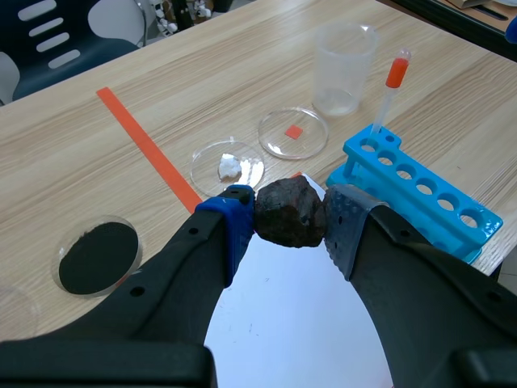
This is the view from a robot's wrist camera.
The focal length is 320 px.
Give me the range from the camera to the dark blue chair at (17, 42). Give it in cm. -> 92.4 centimetres
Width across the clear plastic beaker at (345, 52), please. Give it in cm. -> 6.6 centimetres
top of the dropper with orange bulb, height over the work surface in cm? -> 15.7 centimetres
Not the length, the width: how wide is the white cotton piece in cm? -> 2.6 centimetres
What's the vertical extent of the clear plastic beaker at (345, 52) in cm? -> 9.3 centimetres
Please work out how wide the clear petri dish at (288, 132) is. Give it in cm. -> 9.3 centimetres
